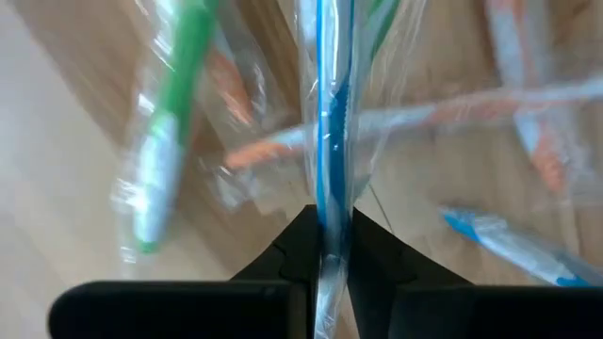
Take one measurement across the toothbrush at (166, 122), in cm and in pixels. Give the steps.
Real size ≈ 1.4 cm
Opposite edges: (150, 118), (189, 128)
Size in pixels = √((189 - 150)² + (128 - 118)²) = 40 px
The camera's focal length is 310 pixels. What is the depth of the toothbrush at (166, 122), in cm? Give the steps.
Distance = focal length · real size / size in pixels = 310 · 1.4 / 40 = 10.8 cm
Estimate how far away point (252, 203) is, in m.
0.137
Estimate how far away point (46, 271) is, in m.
0.153
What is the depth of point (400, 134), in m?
0.124
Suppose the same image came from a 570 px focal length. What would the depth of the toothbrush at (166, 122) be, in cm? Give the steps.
Distance = focal length · real size / size in pixels = 570 · 1.4 / 40 = 19.9 cm
